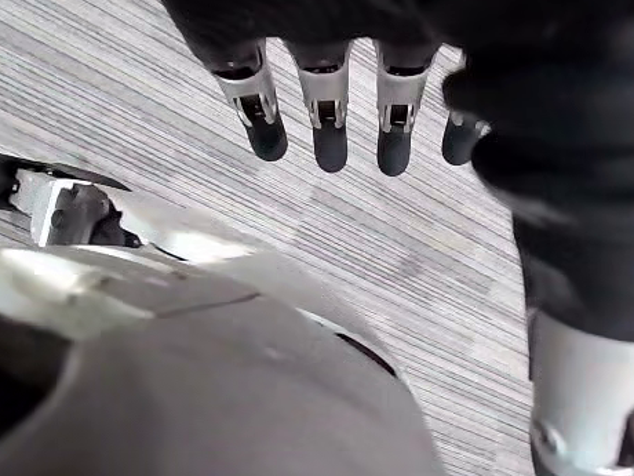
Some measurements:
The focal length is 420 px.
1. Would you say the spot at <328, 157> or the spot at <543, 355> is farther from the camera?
the spot at <328, 157>
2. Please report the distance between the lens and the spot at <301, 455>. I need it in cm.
about 8.1 cm
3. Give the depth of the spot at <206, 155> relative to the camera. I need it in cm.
about 59.0 cm
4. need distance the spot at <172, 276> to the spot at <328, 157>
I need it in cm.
about 9.4 cm
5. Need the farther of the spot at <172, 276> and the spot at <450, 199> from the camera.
the spot at <450, 199>
